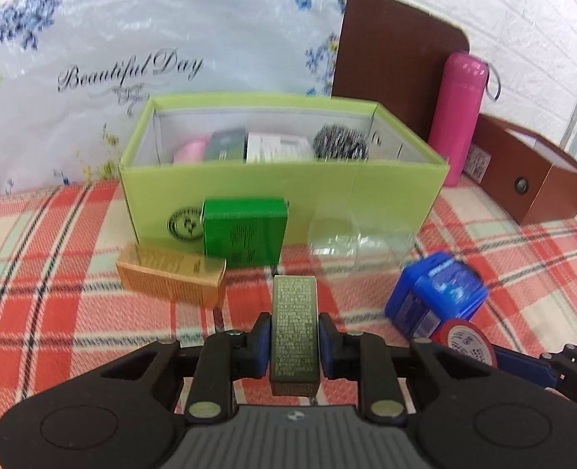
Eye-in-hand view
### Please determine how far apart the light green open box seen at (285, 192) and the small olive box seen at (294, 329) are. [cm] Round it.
Approximately 12 centimetres

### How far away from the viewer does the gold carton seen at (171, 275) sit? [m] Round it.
Approximately 0.20 metres

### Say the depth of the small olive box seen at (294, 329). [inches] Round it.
Approximately 5 inches

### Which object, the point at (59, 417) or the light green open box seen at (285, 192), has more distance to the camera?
The light green open box seen at (285, 192)

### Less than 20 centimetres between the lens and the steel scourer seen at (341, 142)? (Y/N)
N

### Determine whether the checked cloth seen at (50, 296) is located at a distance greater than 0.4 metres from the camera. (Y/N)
N

